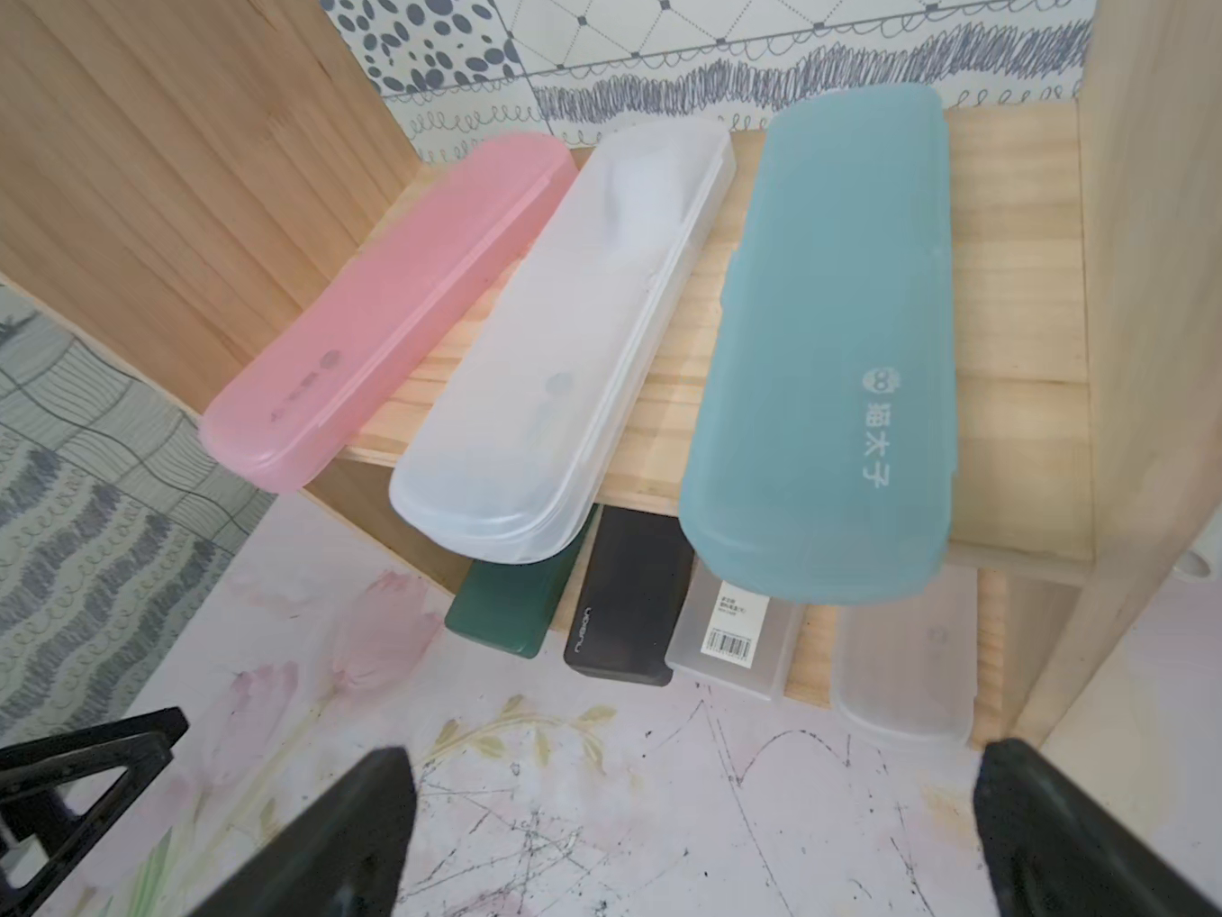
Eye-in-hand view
the blue case at (824, 369) width across: 0.074 m
depth to the blue case at (824, 369): 0.184 m
